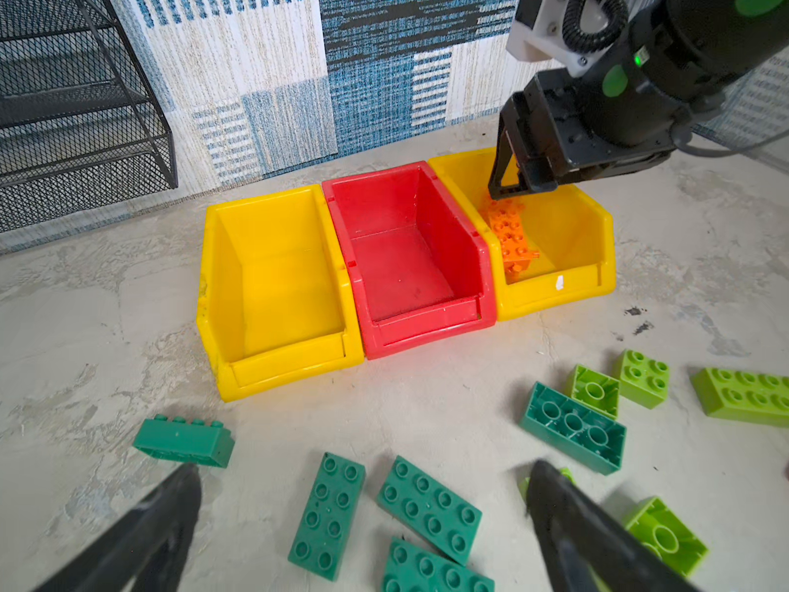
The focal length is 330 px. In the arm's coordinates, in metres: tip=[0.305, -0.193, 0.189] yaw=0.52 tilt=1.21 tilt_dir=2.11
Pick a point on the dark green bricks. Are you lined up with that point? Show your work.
Dark green bricks: at (328, 513)
Going straight down, the gripper lands at: (374, 554)
Offset right in the picture ≈ -0.030 m
Offset up in the picture ≈ 0.020 m
Picture right, in the arm's axes = (cos(yaw), sin(yaw)) = (cos(0.52), sin(0.52)) = (0.868, 0.497)
Picture up, in the arm's axes = (-sin(yaw), cos(yaw)) = (-0.497, 0.868)
Move = offset right × picture right + offset up × picture up = -0.030 × (0.868, 0.497) + 0.020 × (-0.497, 0.868) = (-0.036, 0.002) m
New position = tip + move = (0.305, -0.193) + (-0.036, 0.002) = (0.269, -0.191) m
Distance to move = √((-0.036)² + 0.002²) = 0.036 m
Lined up (within 0.02 m)? 0.036 ≥ 0.02, so no
